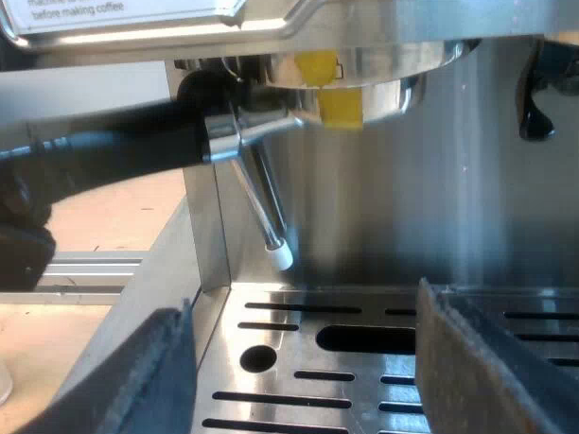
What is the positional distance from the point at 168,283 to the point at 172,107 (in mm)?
192

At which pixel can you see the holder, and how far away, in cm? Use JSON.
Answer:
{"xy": [391, 95], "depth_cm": 19.7}

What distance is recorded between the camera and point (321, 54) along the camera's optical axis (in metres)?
0.17

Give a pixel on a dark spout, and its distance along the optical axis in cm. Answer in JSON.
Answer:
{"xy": [535, 126], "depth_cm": 24.9}

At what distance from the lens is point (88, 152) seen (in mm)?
197

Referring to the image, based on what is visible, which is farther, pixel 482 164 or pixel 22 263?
pixel 482 164

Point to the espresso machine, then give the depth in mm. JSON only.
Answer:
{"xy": [410, 204], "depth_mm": 300}

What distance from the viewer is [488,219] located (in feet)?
0.98

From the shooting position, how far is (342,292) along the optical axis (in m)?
0.33

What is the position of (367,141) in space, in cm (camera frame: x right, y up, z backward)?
(3.9, 3.8, -28.6)

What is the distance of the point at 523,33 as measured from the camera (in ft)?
0.49

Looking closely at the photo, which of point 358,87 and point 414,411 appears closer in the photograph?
point 358,87

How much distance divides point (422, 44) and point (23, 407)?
1.109ft

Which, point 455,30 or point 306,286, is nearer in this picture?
point 455,30

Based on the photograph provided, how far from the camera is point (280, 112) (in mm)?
219

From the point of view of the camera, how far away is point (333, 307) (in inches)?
12.60

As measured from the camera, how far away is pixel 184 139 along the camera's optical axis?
0.21 meters

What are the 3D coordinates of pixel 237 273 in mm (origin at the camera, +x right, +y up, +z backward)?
(-31, -34, -345)

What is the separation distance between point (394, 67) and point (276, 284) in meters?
0.19

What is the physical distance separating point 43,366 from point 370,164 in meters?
0.27

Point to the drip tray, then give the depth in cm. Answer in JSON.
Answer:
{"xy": [287, 341], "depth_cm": 30.2}

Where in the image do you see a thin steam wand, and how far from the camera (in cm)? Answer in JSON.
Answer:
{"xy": [261, 214], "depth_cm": 30.8}
